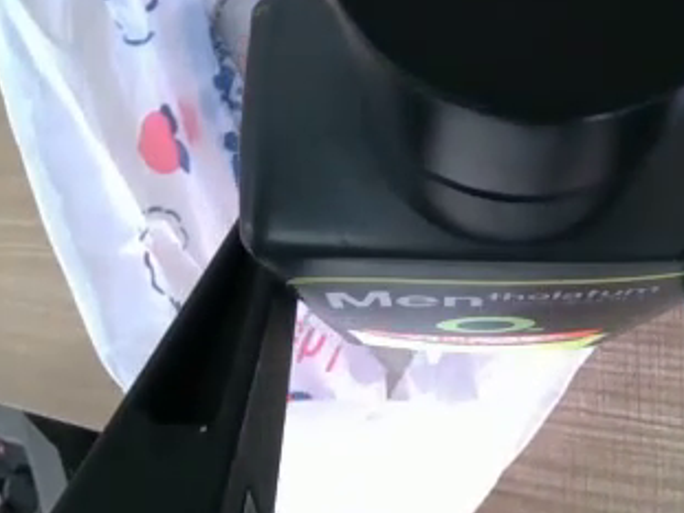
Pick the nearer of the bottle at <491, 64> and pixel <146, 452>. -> bottle at <491, 64>
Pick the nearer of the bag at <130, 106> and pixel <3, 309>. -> bag at <130, 106>
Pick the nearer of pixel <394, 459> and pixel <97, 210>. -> pixel <394, 459>
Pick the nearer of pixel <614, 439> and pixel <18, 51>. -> pixel <614, 439>
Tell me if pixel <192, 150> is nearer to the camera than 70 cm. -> yes
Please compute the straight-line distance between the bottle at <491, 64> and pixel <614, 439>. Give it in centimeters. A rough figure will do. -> 24
